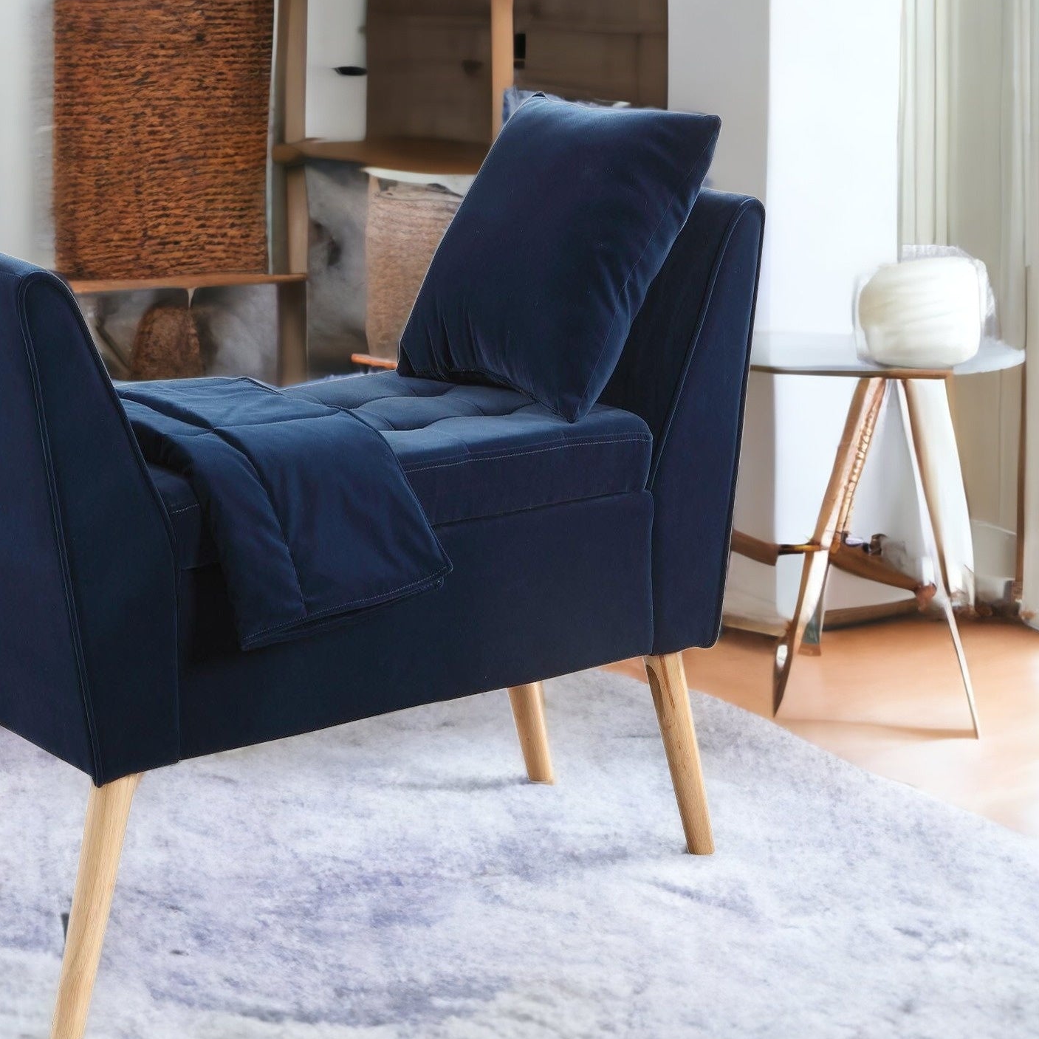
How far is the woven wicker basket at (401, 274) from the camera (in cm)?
369.5
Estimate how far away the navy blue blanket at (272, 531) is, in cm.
194.3
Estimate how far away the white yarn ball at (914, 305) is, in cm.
268.2
